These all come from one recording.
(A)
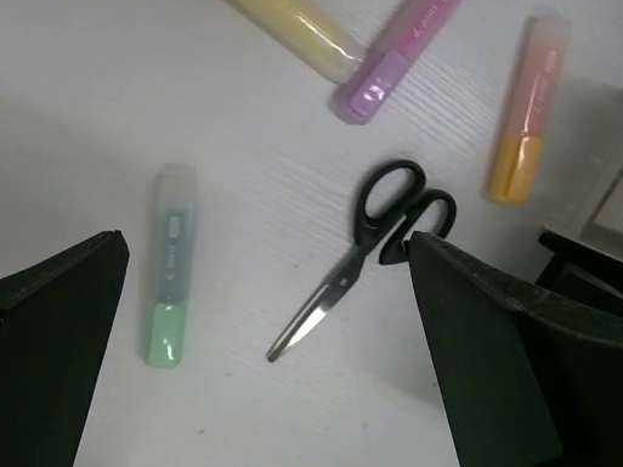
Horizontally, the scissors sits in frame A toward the right.
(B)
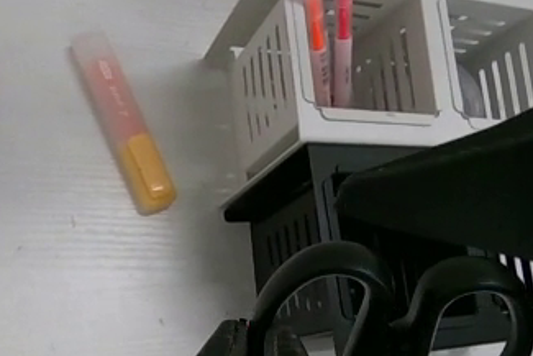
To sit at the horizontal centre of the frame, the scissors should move left.
